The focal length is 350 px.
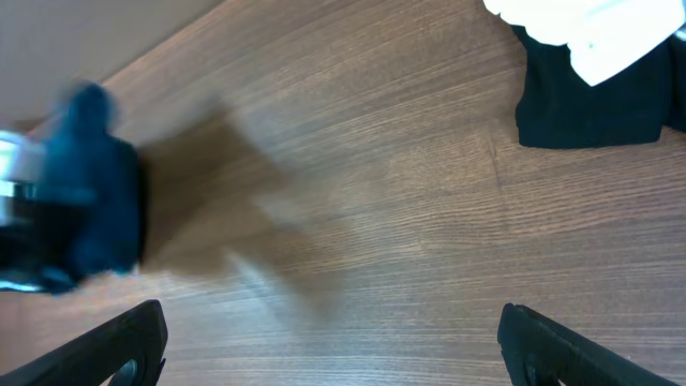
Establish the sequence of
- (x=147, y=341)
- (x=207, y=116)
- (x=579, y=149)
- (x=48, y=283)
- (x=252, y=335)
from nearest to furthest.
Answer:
(x=147, y=341) < (x=579, y=149) < (x=48, y=283) < (x=252, y=335) < (x=207, y=116)

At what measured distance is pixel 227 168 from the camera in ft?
1.439

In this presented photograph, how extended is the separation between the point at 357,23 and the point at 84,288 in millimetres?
571

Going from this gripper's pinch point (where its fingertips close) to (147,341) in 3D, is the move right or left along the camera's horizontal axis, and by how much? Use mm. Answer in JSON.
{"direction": "left", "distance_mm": 47}

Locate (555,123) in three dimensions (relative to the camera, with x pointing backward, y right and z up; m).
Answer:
(-0.267, 0.167, 0.053)

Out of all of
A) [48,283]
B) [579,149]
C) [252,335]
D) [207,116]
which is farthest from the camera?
[207,116]

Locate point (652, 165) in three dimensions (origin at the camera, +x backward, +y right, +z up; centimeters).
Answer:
(-25.1, 22.8, 1.9)

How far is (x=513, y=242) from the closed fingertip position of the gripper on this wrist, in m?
0.239

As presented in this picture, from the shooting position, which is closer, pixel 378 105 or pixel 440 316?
pixel 440 316

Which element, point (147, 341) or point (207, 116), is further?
point (207, 116)

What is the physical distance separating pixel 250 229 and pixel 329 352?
0.163m

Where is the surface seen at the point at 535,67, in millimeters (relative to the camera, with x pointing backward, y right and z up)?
(-277, 157, 100)

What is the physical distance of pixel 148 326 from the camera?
0.280 ft

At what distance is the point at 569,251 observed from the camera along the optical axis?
10.54 inches

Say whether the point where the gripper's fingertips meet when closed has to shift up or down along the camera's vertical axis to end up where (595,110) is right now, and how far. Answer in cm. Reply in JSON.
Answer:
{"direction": "up", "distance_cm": 9.4}

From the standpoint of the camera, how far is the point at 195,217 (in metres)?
0.454

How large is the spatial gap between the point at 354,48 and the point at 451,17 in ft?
0.336

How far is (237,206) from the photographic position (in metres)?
0.424

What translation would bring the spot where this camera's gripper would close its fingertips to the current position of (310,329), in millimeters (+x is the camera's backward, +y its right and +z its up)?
(-266, -30, -108)

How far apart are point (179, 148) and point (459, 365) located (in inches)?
16.95

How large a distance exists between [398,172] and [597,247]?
0.557ft

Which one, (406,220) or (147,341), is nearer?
(147,341)

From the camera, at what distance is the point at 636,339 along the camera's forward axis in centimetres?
24.4

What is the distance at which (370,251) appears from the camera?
34.1 centimetres

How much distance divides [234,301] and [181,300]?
0.090m

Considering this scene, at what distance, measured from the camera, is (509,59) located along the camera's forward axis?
303 mm

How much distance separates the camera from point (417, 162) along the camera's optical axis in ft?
1.083
